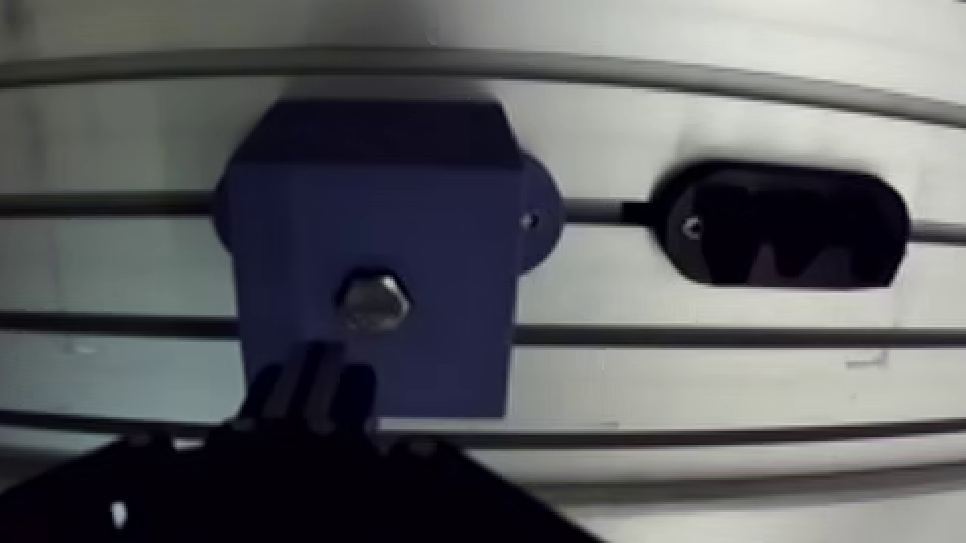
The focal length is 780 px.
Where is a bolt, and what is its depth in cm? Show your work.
Position in the image: (373, 302)
Opposite edges: (338, 303), (409, 303)
Size in pixels = 409 - 338 = 71 px
Real size ~ 1.9 cm
Depth = focal length * real size / size in pixels = 780 * 1.9 / 71 = 20.9 cm
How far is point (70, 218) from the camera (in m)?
0.262
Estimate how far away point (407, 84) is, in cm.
24.7
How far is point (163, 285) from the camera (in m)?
0.276
